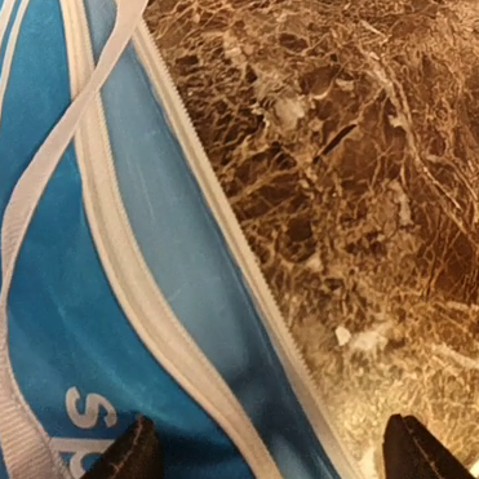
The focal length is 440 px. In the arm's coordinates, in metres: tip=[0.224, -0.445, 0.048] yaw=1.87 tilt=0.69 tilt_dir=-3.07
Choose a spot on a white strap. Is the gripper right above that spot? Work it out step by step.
White strap: pixel (38, 473)
Going straight down, the gripper lands at: (255, 414)
Offset right in the image ~ -0.063 m
Offset up in the image ~ -0.016 m
Image right, in the arm's axes = (cos(yaw), sin(yaw)) = (cos(1.87), sin(1.87)) = (-0.295, 0.956)
Image up, in the arm's axes = (-sin(yaw), cos(yaw)) = (-0.956, -0.295)
Move = offset right * image right + offset up * image up = -0.063 * (-0.295, 0.956) + (-0.016) * (-0.956, -0.295) = (0.034, -0.056) m
Goal = tip + move = (0.224, -0.445) + (0.034, -0.056) = (0.258, -0.501) m
Length of the move = sqrt(0.034**2 + (-0.056)**2) = 0.066 m
Lined up (within 0.02 m)? 0.066 >= 0.02, so no
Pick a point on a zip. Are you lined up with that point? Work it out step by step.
Zip: pixel (302, 382)
Going straight down, the gripper lands at: (255, 414)
Offset right in the image ~ 0.015 m
Offset up in the image ~ 0.008 m
Image right, in the arm's axes = (cos(yaw), sin(yaw)) = (cos(1.87), sin(1.87)) = (-0.295, 0.956)
Image up, in the arm's axes = (-sin(yaw), cos(yaw)) = (-0.956, -0.295)
Move = offset right * image right + offset up * image up = 0.015 * (-0.295, 0.956) + 0.008 * (-0.956, -0.295) = (-0.012, 0.012) m
Goal = tip + move = (0.224, -0.445) + (-0.012, 0.012) = (0.212, -0.433) m
Length of the move = sqrt((-0.012)**2 + 0.012**2) = 0.017 m
Lined up (within 0.02 m)? 0.017 < 0.02, so yes
